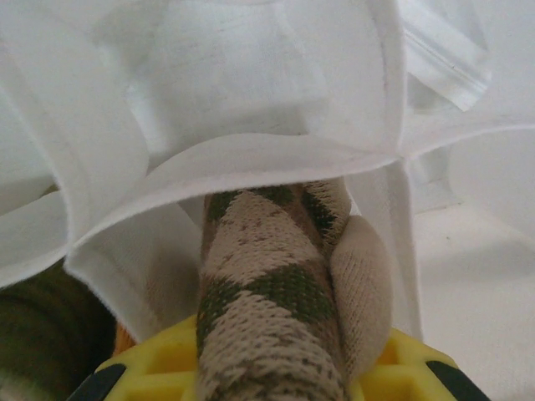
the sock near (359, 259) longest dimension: 0.03m
